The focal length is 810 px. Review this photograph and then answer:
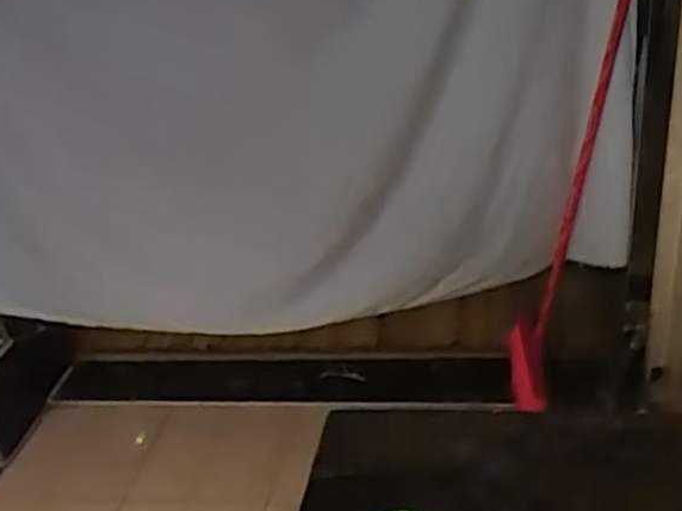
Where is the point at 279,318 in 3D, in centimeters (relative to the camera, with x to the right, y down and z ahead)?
(-11.9, 12.9, 167.6)

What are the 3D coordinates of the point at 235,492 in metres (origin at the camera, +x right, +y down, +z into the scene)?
(-0.209, 0.480, 1.674)

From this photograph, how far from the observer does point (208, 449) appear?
1.820 m

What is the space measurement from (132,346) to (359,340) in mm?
526

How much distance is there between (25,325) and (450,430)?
147.5cm

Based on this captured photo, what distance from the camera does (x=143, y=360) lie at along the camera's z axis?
1.989m

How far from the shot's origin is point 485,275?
5.114 ft

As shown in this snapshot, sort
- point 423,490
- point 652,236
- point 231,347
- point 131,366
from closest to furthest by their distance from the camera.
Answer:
1. point 423,490
2. point 652,236
3. point 231,347
4. point 131,366

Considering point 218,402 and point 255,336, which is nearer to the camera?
point 255,336

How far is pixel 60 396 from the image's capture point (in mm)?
2012

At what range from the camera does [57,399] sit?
201.9 centimetres

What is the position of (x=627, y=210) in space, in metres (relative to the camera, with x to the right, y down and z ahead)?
(0.522, -0.084, 1.433)

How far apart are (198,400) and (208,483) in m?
0.216

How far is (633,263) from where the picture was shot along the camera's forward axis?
1.727 meters

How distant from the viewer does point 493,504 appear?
712 mm

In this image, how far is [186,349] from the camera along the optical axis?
1.935m

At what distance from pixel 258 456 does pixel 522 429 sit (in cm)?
104.6

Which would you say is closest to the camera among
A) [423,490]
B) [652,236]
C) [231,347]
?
[423,490]

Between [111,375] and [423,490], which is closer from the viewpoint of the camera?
[423,490]

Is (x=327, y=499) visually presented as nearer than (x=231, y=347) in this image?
Yes

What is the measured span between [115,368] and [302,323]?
0.592m

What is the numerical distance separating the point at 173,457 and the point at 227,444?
128 millimetres

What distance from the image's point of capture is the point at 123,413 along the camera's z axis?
1978 millimetres
